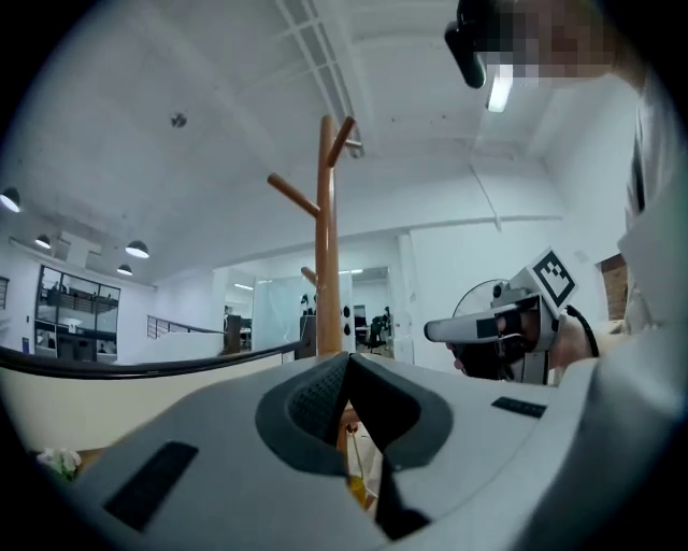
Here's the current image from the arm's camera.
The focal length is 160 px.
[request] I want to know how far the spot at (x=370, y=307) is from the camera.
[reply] It's 15.1 feet away.
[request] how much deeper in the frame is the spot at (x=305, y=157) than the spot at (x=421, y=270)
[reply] Around 2.1 feet, I think.
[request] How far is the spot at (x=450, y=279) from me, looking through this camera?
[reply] The depth is 4.8 feet.
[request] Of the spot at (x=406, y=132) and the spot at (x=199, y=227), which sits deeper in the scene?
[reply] Probably the spot at (x=199, y=227).
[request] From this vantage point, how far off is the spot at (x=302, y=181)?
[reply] 7.5 feet, roughly.
